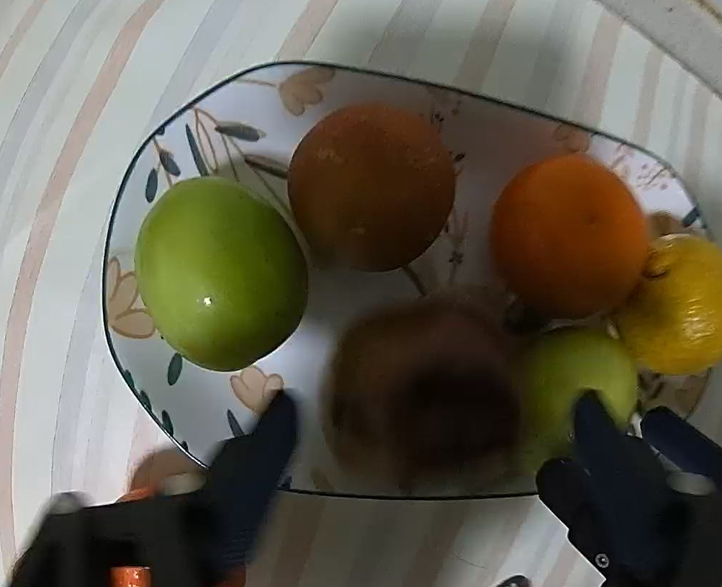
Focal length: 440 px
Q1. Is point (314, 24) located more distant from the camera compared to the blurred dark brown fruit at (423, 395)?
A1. yes

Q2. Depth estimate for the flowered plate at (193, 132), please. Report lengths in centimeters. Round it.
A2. The camera is 15 centimeters from the flowered plate at (193, 132).

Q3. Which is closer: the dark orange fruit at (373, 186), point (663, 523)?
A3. Point (663, 523) sits closer.

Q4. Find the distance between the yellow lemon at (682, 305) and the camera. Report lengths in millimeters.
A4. Depth: 135 millimeters.

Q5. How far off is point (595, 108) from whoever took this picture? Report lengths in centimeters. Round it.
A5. 19 centimeters or so.

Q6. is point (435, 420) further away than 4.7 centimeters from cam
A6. yes

